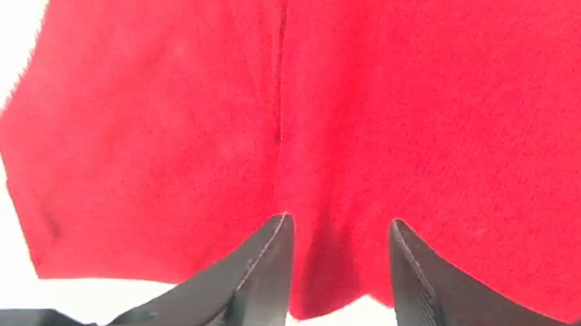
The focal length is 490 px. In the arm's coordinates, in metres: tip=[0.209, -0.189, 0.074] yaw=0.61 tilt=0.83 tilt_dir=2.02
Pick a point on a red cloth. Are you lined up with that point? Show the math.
Red cloth: pixel (346, 48)
Where the gripper would land, going straight down: (315, 205)
Offset right in the image ≈ 0.013 m
Offset up in the image ≈ 0.065 m
Image right, in the arm's axes = (cos(yaw), sin(yaw)) = (cos(0.61), sin(0.61)) = (0.820, 0.573)
Image up, in the arm's axes = (-sin(yaw), cos(yaw)) = (-0.573, 0.820)
Move = offset right × image right + offset up × image up = 0.013 × (0.820, 0.573) + 0.065 × (-0.573, 0.820) = (-0.027, 0.061) m
Target = tip + move = (0.209, -0.189) + (-0.027, 0.061) = (0.182, -0.128) m
Length of the move = √((-0.027)² + 0.061²) = 0.067 m
Lined up (within 0.02 m)? 0.067 ≥ 0.02, so no
